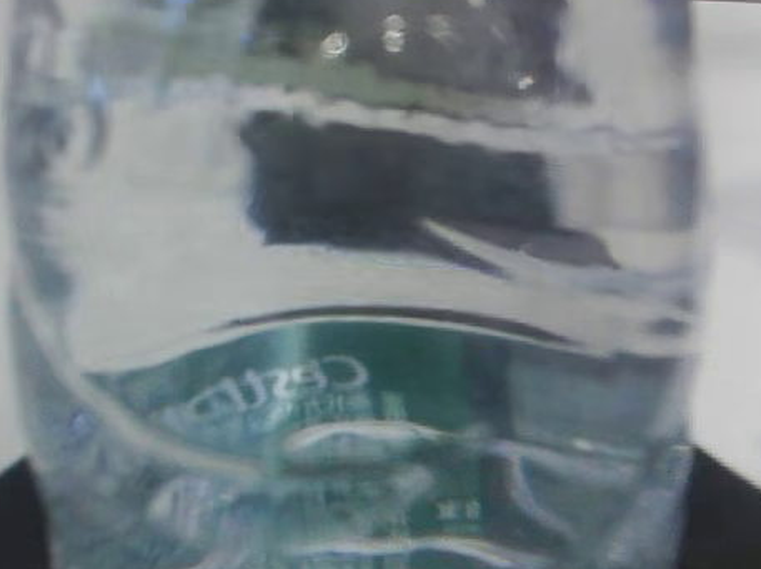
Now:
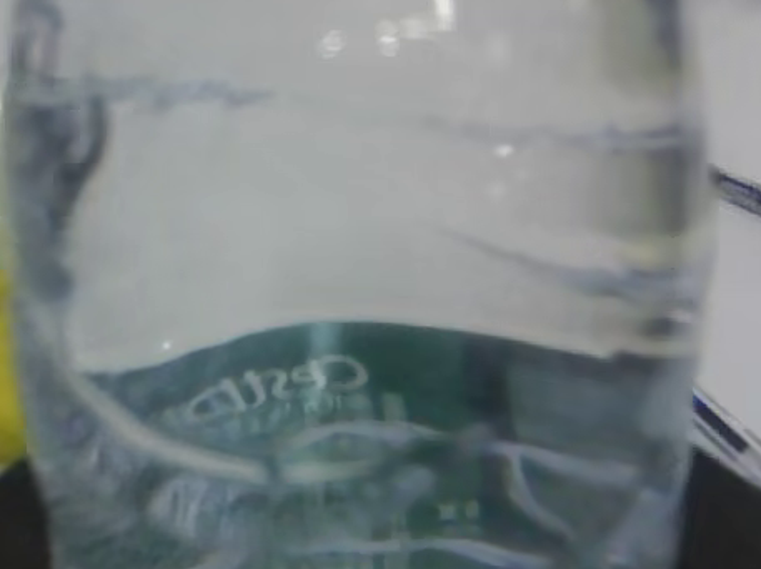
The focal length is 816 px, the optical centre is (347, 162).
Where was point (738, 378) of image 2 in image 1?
out of view
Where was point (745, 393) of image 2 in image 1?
out of view
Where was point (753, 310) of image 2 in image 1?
out of view
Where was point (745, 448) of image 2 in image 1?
out of view
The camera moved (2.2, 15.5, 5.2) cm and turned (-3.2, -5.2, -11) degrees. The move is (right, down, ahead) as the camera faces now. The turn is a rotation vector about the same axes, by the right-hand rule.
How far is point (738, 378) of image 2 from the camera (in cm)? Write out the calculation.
In image 1: out of view, so can't triangulate
Depth ≈ 26.4 cm
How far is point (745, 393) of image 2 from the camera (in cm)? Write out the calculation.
In image 1: out of view, so can't triangulate
Depth ≈ 26.0 cm
